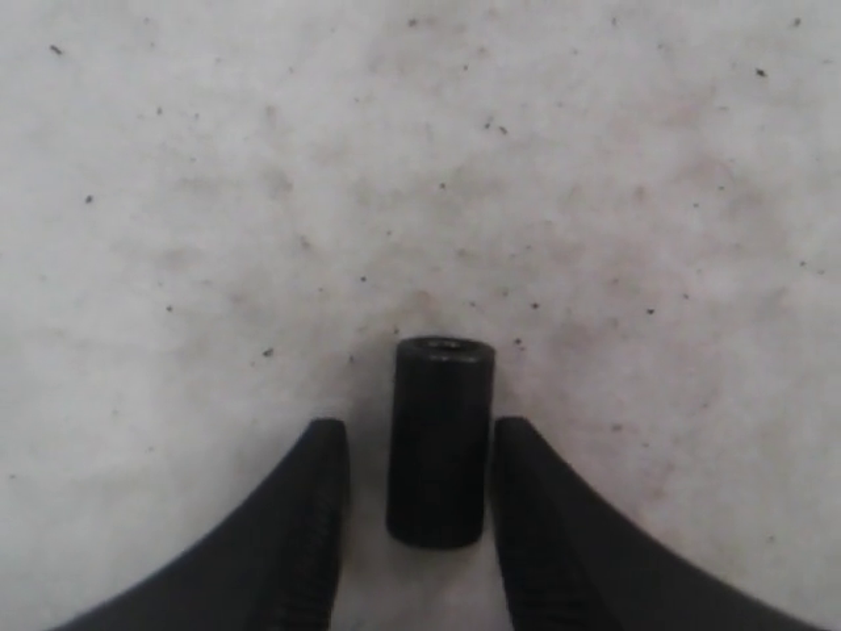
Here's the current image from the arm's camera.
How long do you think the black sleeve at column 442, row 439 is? 1.4 inches
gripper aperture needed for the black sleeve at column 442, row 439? 0.7 inches
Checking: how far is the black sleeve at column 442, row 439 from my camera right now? 4.3 inches
